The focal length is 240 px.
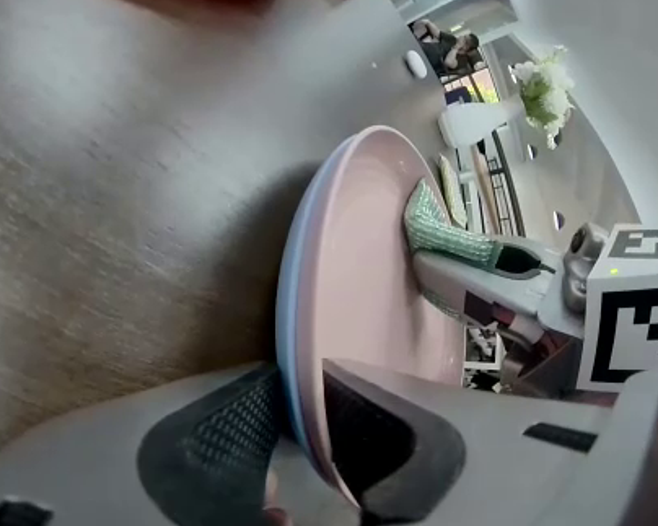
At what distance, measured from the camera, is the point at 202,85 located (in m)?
0.095

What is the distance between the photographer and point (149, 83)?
74 millimetres

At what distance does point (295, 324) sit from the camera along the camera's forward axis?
9.8 cm

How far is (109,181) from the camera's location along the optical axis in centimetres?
6.5

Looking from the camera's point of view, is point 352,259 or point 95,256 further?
point 352,259

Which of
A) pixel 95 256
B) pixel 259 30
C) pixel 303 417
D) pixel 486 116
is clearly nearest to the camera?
pixel 95 256

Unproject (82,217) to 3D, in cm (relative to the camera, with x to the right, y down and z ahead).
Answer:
(-8.1, -1.4, 5.8)

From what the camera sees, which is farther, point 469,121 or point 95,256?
point 469,121

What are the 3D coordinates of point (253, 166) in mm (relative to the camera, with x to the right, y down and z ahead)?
(-38, -49, 116)

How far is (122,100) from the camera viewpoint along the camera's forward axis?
0.066 metres

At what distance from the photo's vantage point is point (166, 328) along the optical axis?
7.8cm

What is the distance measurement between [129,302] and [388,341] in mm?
152

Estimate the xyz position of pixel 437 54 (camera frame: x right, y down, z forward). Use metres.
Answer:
(1.187, -2.120, 1.976)

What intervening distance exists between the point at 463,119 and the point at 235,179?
0.589 meters

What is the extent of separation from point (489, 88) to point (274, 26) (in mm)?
5586

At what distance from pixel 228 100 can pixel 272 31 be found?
0.094m

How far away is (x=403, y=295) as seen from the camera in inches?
7.27

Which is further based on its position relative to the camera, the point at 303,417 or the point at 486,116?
the point at 486,116

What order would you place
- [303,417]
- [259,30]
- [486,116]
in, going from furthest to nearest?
1. [486,116]
2. [259,30]
3. [303,417]

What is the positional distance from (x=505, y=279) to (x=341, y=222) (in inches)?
4.40

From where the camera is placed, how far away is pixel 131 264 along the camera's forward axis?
7.1 cm

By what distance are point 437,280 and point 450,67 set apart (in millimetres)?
3041

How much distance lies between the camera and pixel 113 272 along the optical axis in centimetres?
6.5
